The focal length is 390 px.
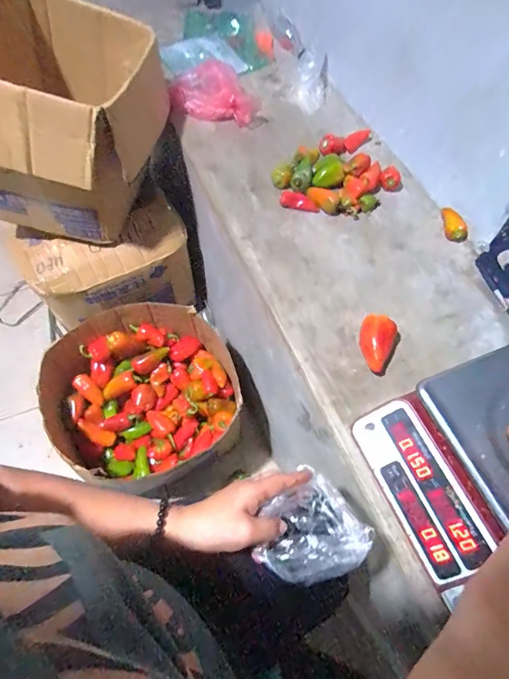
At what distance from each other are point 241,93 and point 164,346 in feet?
1.95

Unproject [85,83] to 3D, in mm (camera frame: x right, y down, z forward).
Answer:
(-419, -634, 958)

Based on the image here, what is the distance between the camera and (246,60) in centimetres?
101.5

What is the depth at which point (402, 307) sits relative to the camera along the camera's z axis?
68.1cm

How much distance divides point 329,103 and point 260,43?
1.001 feet

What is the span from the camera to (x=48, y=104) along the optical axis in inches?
23.05

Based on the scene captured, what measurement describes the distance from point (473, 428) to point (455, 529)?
4.70 inches

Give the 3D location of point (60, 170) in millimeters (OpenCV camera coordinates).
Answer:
(-333, -291, 665)

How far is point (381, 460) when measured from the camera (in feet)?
1.66

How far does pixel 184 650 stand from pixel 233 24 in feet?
4.26

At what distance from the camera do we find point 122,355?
2.948 feet

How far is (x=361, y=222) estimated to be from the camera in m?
0.77

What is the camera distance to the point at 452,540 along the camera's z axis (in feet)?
1.49

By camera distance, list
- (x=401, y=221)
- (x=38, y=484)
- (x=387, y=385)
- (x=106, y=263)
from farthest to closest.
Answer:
(x=106, y=263) > (x=401, y=221) > (x=387, y=385) > (x=38, y=484)

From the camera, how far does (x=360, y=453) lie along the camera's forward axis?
52.4cm

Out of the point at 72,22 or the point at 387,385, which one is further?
the point at 72,22

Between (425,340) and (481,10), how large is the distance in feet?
2.44

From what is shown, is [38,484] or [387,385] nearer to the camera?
[38,484]

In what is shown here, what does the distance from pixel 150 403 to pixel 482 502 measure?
68.1cm

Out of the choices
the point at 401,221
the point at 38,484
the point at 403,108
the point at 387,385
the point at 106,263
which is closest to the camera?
the point at 38,484

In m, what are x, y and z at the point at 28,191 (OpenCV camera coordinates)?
(-0.421, -0.276, 0.721)

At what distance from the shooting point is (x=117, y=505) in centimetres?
37.4
